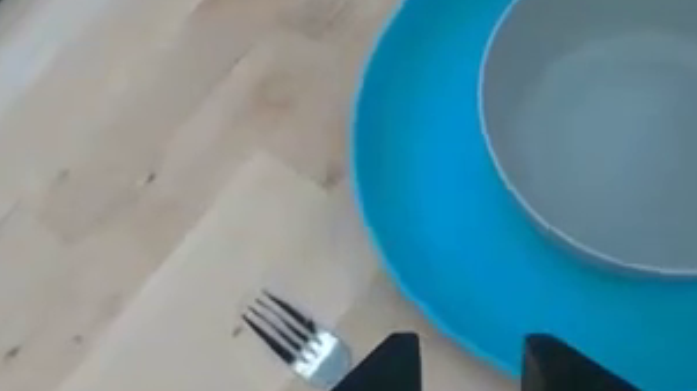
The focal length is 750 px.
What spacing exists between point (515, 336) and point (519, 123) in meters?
0.102

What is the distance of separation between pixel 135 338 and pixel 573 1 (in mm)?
265

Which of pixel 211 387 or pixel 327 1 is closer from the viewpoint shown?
pixel 211 387

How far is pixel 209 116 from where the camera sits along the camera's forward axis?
1.367ft

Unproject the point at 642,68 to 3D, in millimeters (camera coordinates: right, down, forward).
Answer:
(145, -63, 362)

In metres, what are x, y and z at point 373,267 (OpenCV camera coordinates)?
(0.013, 0.035, 0.363)

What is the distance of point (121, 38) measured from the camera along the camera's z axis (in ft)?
1.476

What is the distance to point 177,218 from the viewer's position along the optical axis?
39.6 cm

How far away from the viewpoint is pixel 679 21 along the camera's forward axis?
352 mm

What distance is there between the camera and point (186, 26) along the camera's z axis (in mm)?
444

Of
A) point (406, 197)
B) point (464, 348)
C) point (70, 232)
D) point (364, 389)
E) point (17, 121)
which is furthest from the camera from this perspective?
point (17, 121)

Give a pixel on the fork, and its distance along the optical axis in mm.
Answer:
(290, 341), 355 mm

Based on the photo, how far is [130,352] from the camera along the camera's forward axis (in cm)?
37.1

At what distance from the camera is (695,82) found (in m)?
0.354

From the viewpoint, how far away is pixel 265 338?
0.358 meters

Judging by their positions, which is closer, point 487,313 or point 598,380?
point 598,380

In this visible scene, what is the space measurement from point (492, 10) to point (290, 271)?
169 mm

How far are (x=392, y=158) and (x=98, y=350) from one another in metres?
0.173
